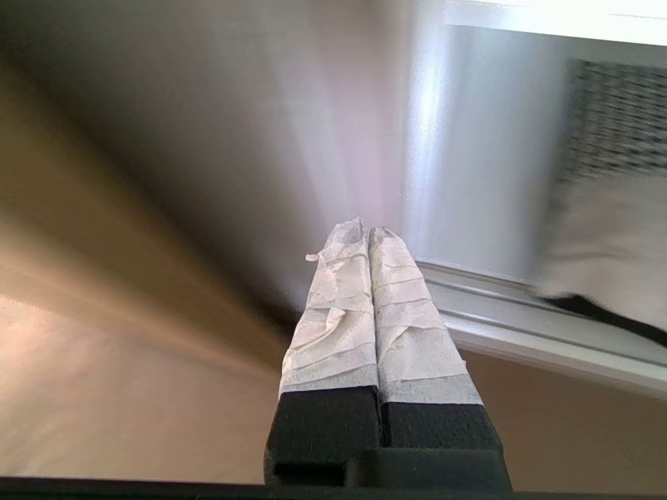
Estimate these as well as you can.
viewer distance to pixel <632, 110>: 61.9 cm
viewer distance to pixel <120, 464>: 68.5 cm
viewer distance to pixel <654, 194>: 54.8 cm
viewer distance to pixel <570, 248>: 55.5 cm
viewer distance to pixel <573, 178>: 63.9 cm
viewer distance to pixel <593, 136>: 64.3 cm
